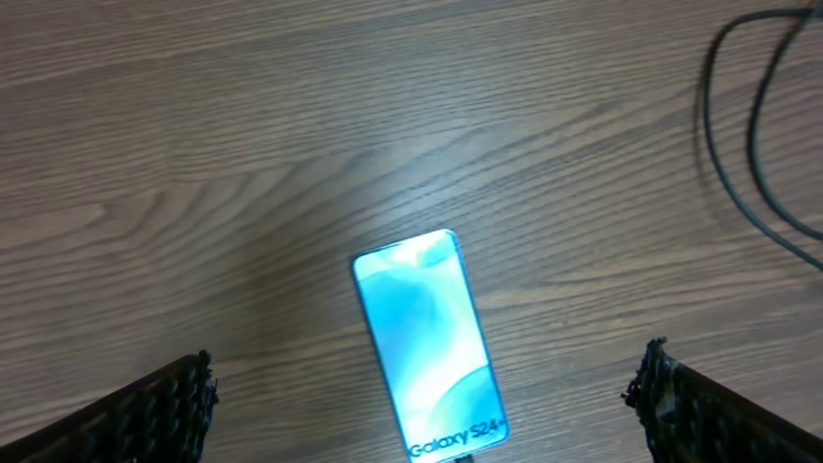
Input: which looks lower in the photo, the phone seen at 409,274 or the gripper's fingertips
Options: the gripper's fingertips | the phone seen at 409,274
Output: the gripper's fingertips
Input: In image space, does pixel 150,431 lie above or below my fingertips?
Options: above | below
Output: below
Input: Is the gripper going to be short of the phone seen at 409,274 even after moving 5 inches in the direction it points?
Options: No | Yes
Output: Yes
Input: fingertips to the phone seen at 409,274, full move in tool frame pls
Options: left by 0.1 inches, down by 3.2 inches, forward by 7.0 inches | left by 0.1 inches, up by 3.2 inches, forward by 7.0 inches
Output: left by 0.1 inches, down by 3.2 inches, forward by 7.0 inches
